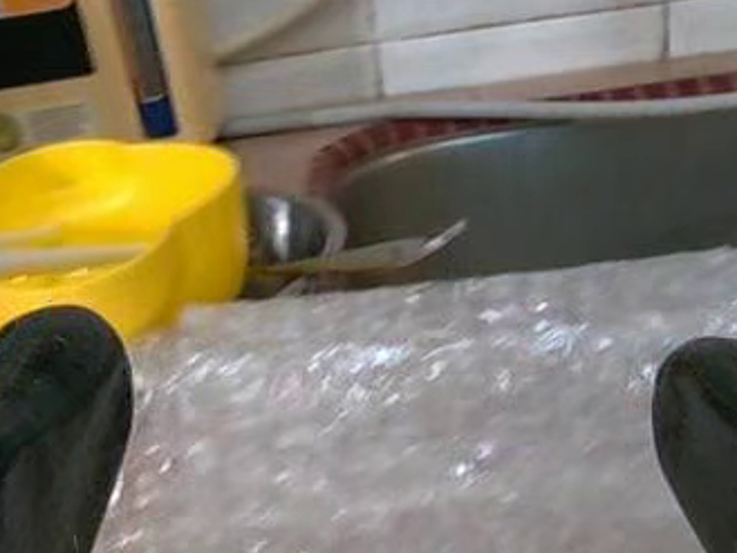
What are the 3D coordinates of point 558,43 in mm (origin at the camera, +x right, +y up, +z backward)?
(124, 152, -607)

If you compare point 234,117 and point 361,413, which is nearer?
point 361,413

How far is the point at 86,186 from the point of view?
327 mm

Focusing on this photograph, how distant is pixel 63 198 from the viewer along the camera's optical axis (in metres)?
0.326

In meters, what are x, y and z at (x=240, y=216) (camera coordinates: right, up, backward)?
(-0.039, 0.018, -0.275)

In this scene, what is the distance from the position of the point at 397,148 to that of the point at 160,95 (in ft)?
0.493

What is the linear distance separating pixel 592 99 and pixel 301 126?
17.6 cm

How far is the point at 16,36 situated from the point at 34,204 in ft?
0.479

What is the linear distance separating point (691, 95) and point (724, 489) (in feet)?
1.612

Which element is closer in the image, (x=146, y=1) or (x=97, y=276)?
(x=97, y=276)

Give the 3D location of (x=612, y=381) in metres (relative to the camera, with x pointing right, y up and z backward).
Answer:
(0.048, -0.021, -0.178)

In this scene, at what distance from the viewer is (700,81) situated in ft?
1.813

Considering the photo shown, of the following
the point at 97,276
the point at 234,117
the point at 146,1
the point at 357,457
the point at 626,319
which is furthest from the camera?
the point at 234,117

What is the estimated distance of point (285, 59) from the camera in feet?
1.974

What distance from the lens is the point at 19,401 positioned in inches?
3.13

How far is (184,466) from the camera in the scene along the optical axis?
0.577ft

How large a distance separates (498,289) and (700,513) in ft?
0.367

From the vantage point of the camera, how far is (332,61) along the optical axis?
1.982 feet

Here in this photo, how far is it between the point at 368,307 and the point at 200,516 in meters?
0.063

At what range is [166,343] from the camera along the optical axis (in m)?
0.203

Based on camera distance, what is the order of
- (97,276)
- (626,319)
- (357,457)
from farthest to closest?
(97,276) > (626,319) > (357,457)

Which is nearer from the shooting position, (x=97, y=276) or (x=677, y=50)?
(x=97, y=276)

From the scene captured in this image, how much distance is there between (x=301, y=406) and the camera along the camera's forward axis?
0.181 m
